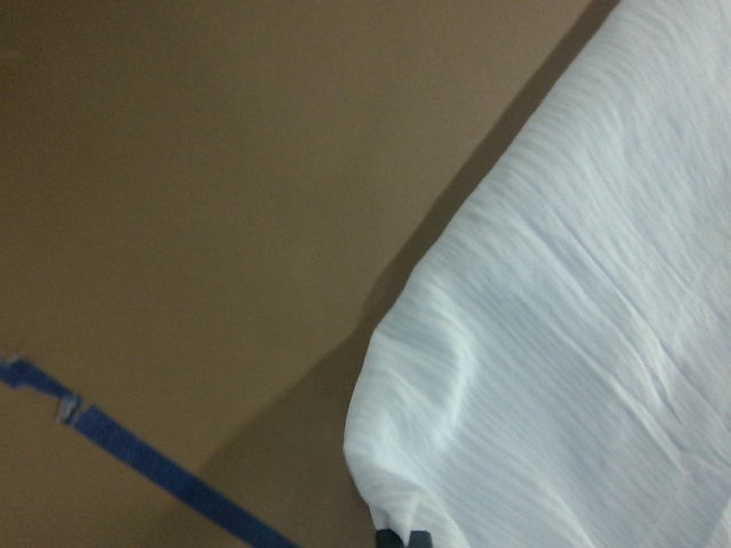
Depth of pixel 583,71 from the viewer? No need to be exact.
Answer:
9 in
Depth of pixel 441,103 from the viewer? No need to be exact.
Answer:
8 in
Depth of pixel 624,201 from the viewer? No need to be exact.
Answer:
9 in
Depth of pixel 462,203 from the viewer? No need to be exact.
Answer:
8 in
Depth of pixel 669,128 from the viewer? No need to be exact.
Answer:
9 in
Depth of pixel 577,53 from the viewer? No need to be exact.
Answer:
9 in
